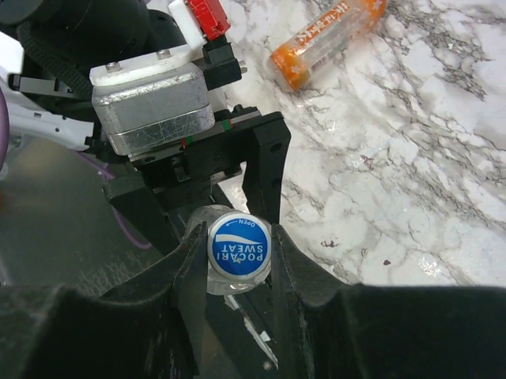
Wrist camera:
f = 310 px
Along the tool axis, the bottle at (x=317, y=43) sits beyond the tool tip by 0.362 m.
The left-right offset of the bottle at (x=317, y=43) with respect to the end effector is 0.096 m to the right.
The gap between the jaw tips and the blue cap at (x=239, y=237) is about 0.016 m.
